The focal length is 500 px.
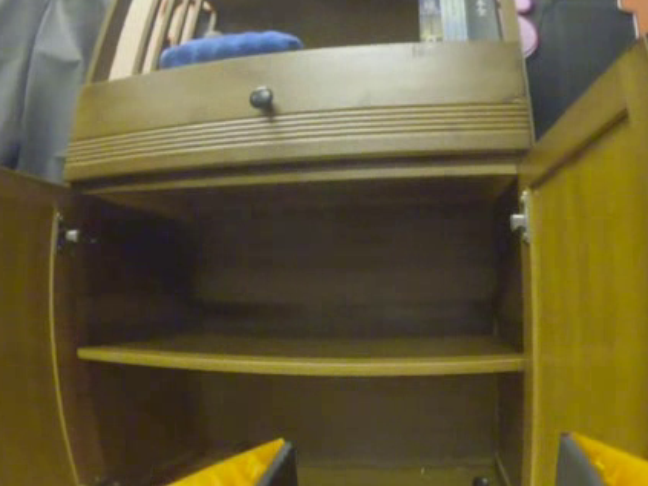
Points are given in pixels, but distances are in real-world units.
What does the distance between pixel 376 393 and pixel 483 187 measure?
1.547 feet

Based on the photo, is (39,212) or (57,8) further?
(57,8)

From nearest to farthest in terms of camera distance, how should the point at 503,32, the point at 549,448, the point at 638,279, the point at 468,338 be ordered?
the point at 638,279, the point at 549,448, the point at 503,32, the point at 468,338

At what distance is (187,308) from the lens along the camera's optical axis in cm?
86.6

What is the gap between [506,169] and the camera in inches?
18.61

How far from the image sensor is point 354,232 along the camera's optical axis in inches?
33.42

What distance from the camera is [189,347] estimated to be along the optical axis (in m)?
0.606

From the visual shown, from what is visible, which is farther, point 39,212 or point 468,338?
point 468,338

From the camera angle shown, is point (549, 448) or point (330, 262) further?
point (330, 262)

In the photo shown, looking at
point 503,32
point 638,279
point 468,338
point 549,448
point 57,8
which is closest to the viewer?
point 638,279

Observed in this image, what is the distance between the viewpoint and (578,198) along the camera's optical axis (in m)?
0.313

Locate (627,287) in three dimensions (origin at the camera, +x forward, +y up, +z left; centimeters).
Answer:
(23.1, -2.9, -16.6)

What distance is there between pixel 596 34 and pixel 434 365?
892 mm

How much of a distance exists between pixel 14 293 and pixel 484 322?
0.701 meters

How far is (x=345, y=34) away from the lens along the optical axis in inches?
36.93

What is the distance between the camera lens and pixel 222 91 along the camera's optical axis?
0.543 meters

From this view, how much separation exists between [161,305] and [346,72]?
0.512 meters

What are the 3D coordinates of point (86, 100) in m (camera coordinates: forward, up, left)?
(0.579, 0.209, 0.326)

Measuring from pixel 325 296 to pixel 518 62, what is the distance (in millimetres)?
546

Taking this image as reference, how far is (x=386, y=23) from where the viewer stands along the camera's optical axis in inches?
36.30

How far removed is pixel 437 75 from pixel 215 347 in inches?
17.99

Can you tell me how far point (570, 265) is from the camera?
335 mm

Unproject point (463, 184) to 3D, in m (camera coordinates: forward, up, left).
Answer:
(0.540, 0.076, -0.158)
